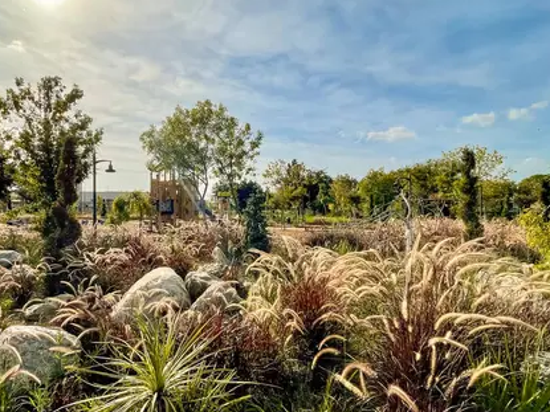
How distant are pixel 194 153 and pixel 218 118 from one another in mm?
3009

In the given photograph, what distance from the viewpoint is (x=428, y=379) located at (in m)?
2.11

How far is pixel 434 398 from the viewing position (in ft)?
7.84

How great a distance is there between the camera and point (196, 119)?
2579 centimetres

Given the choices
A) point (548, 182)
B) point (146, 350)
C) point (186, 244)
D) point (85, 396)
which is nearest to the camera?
point (146, 350)

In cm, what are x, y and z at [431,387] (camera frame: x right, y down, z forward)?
(91, 106, 227)

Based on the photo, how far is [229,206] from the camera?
87.5 feet

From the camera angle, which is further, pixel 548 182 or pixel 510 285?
pixel 548 182

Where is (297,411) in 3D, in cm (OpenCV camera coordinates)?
(15, 142, 262)

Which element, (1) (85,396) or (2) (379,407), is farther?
(1) (85,396)

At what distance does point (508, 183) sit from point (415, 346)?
2583 cm

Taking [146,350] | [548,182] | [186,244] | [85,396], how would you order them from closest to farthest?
[146,350] → [85,396] → [186,244] → [548,182]

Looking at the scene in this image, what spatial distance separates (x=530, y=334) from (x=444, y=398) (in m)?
1.08

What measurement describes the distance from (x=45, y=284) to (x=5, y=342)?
10.4 ft

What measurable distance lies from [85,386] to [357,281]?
2.51 meters

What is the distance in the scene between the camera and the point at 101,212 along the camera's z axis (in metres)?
42.1

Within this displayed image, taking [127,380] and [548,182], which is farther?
[548,182]

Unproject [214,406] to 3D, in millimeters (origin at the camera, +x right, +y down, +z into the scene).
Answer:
(-414, 1345, 2493)

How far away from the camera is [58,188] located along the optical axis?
7.57 metres

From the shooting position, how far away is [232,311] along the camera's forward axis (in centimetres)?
445

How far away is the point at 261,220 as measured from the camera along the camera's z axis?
756cm

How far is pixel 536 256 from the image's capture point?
9.52m

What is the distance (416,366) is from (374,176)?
2720 cm
